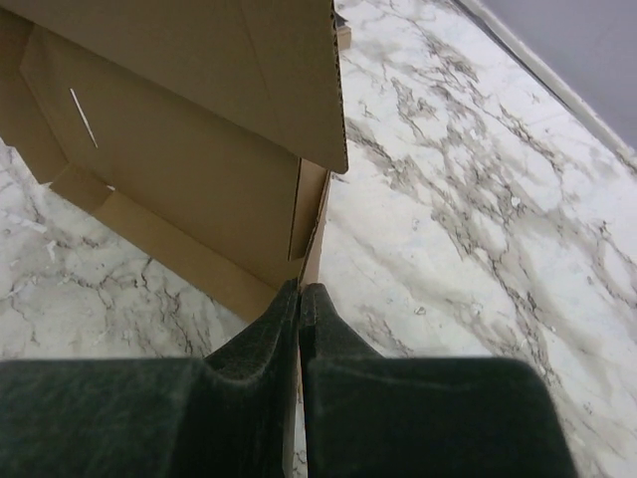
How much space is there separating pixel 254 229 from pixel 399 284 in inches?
5.22

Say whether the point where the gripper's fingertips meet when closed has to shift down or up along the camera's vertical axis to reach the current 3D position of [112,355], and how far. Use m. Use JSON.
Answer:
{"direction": "down", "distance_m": 0.059}

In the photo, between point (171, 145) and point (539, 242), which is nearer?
point (171, 145)

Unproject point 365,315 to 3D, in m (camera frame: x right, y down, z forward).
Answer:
(0.034, 0.055, 0.292)

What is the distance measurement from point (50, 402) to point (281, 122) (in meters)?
0.10

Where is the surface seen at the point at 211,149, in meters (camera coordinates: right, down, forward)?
(-0.056, -0.047, 0.200)

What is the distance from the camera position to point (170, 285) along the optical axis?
11.49 inches

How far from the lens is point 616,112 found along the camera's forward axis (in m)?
0.43

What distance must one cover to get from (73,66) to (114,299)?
0.509 ft

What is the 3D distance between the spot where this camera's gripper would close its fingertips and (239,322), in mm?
148

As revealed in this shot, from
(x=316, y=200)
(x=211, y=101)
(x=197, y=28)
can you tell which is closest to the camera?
(x=197, y=28)

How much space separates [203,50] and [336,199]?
0.788 feet

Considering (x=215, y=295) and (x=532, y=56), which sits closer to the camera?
(x=215, y=295)

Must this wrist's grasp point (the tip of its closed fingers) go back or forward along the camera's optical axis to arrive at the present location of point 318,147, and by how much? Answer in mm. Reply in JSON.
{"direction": "back", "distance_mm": 37}

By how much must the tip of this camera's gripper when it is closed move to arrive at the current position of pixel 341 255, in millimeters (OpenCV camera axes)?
(24, -7, 167)

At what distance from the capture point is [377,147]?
0.38 metres

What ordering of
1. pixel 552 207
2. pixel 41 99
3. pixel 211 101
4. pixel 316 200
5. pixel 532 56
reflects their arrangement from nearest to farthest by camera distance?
pixel 211 101 < pixel 316 200 < pixel 41 99 < pixel 552 207 < pixel 532 56

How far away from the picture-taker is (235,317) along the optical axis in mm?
284

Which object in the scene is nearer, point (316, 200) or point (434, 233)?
point (316, 200)

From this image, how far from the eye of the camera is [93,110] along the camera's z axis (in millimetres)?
236

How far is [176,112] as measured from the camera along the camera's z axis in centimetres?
19.3

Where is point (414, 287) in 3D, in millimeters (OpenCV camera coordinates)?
(74, 36, 307)

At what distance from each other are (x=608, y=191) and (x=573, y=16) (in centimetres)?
21.6

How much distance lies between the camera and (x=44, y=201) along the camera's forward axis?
1.048 feet

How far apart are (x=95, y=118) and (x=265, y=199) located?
13.0 cm

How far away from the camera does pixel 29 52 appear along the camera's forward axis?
0.737 feet

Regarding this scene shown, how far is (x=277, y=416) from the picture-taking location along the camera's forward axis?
0.06m
